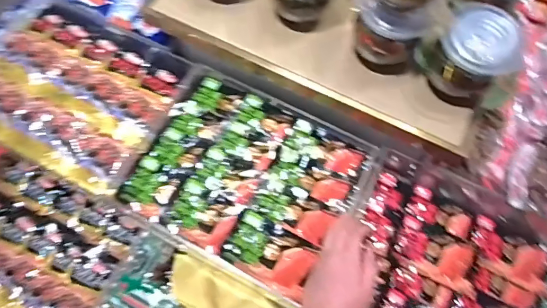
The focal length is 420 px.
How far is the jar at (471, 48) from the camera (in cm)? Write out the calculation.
Opposite edges: (429, 86), (516, 18)
Actual size ≈ 13.3 cm
Apparent size = sqrt((516 - 429)^2 + (86 - 18)^2) = 110 px
Distance from the camera = focal length * actual size / apparent size = 420 * 13.3 / 110 = 50.8 cm
